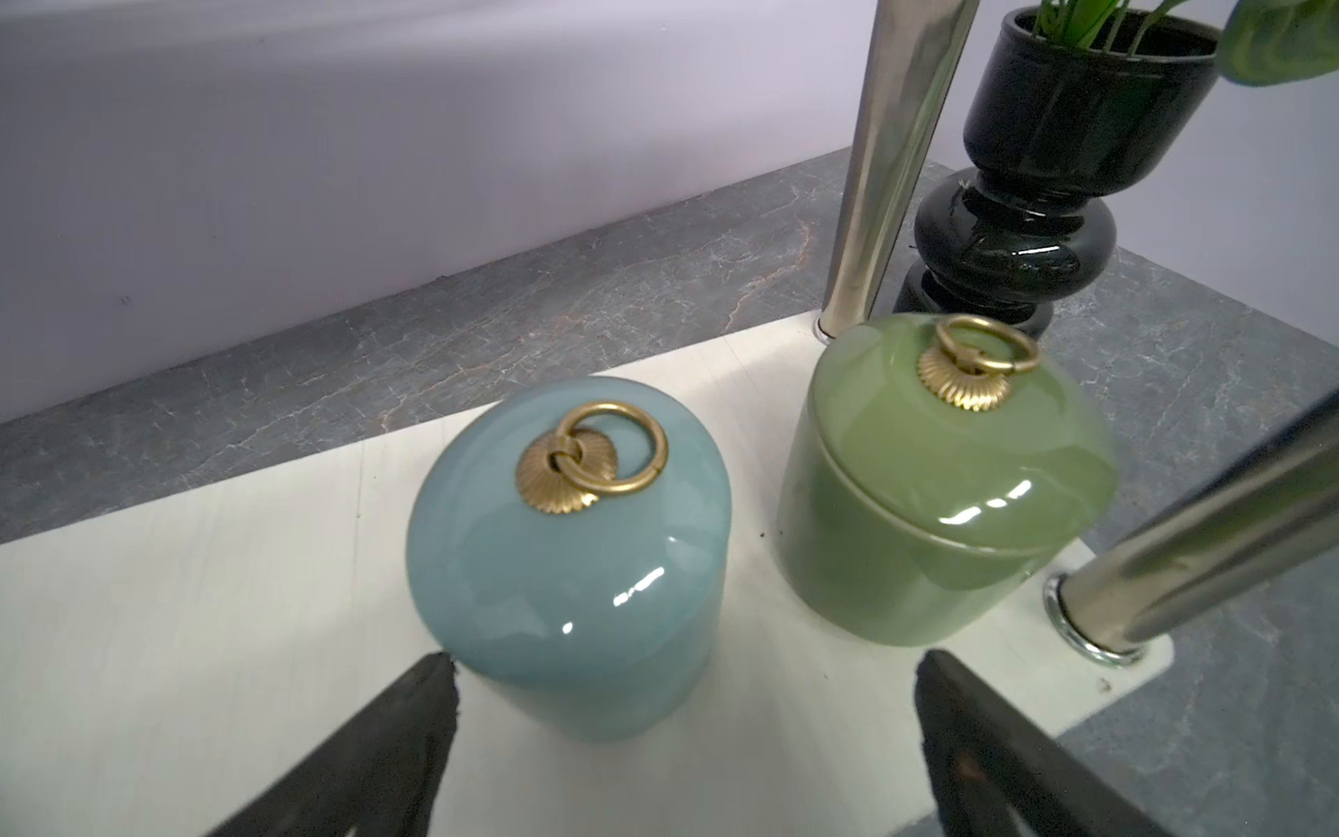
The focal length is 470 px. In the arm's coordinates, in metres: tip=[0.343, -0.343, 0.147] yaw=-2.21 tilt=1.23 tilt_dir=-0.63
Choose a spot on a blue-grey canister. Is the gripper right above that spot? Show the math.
Blue-grey canister: at (566, 572)
Going straight down, the gripper lands at: (679, 749)
Offset right in the picture ~ -0.022 m
Offset up in the picture ~ 0.014 m
Picture right, in the arm's axes = (cos(yaw), sin(yaw)) = (cos(-2.21), sin(-2.21)) = (-0.597, -0.803)
Picture up, in the arm's axes = (-sin(yaw), cos(yaw)) = (0.803, -0.597)
Move = offset right * picture right + offset up * picture up = -0.022 * (-0.597, -0.803) + 0.014 * (0.803, -0.597) = (0.024, 0.009) m
New position = tip + move = (0.343, -0.343) + (0.024, 0.009) = (0.367, -0.334) m
Distance to move = sqrt(0.024**2 + 0.009**2) = 0.026 m
Lined up (within 0.02 m)? 0.026 >= 0.02, so no
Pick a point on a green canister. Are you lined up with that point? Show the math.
Green canister: at (934, 501)
Going straight down, the gripper lands at: (679, 749)
Offset right in the picture ~ 0.060 m
Offset up in the picture ~ 0.032 m
Picture right, in the arm's axes = (cos(yaw), sin(yaw)) = (cos(-2.21), sin(-2.21)) = (-0.597, -0.803)
Picture up, in the arm's axes = (-sin(yaw), cos(yaw)) = (0.803, -0.597)
Move = offset right * picture right + offset up * picture up = 0.060 * (-0.597, -0.803) + 0.032 * (0.803, -0.597) = (-0.010, -0.067) m
New position = tip + move = (0.343, -0.343) + (-0.010, -0.067) = (0.333, -0.410) m
Distance to move = sqrt((-0.010)**2 + (-0.067)**2) = 0.068 m
Lined up (within 0.02 m)? 0.068 >= 0.02, so no
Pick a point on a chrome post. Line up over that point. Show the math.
Chrome post: at (891, 166)
Going straight down, the gripper lands at: (679, 749)
Offset right in the picture ~ 0.090 m
Offset up in the picture ~ 0.175 m
Picture right, in the arm's axes = (cos(yaw), sin(yaw)) = (cos(-2.21), sin(-2.21)) = (-0.597, -0.803)
Picture up, in the arm's axes = (-sin(yaw), cos(yaw)) = (0.803, -0.597)
Move = offset right * picture right + offset up * picture up = 0.090 * (-0.597, -0.803) + 0.175 * (0.803, -0.597) = (0.087, -0.177) m
New position = tip + move = (0.343, -0.343) + (0.087, -0.177) = (0.430, -0.520) m
Distance to move = sqrt(0.087**2 + (-0.177)**2) = 0.197 m
Lined up before moving (within 0.02 m)? 0.197 >= 0.02, so no
